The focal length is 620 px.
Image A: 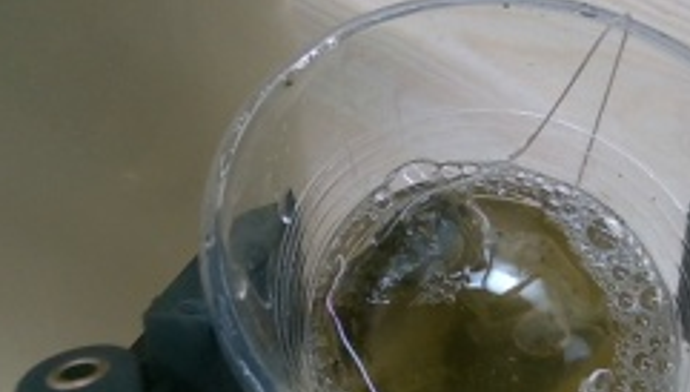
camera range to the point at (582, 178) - 12.4 cm
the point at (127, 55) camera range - 10.3 cm
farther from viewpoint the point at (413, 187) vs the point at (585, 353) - The point at (413, 187)
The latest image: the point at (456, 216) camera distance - 12.9 cm
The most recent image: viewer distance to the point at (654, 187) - 11.2 cm
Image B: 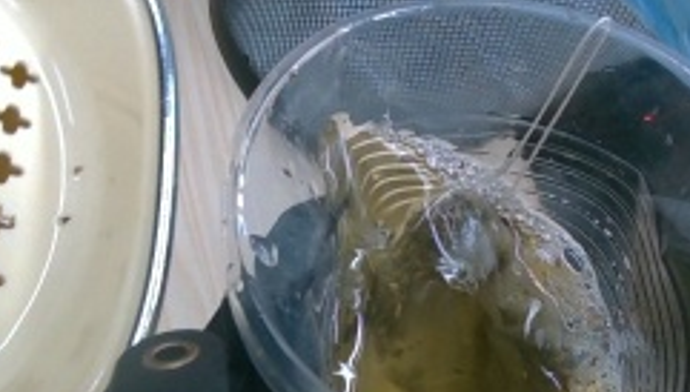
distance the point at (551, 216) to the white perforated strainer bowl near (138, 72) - 10.1 cm
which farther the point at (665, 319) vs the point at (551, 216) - The point at (551, 216)
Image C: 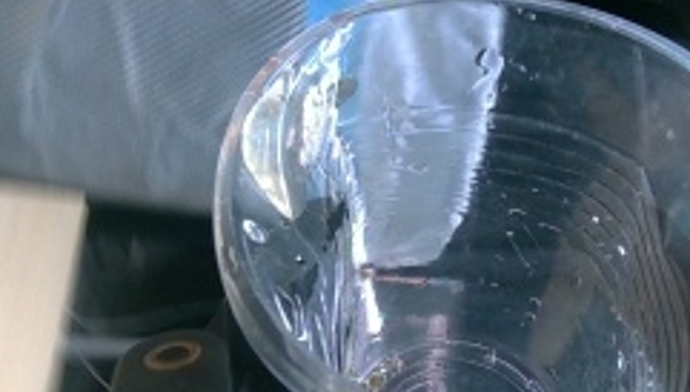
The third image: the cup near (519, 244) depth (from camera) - 15.9 cm
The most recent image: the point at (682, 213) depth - 10.2 cm
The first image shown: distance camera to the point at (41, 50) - 9.2 cm
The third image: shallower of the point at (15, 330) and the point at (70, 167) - The point at (70, 167)
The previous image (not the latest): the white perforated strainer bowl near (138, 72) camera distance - 15.2 cm
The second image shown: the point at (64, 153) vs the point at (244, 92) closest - The point at (64, 153)
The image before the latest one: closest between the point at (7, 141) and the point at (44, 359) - The point at (44, 359)
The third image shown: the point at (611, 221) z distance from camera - 13.2 cm
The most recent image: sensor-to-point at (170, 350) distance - 7.5 cm
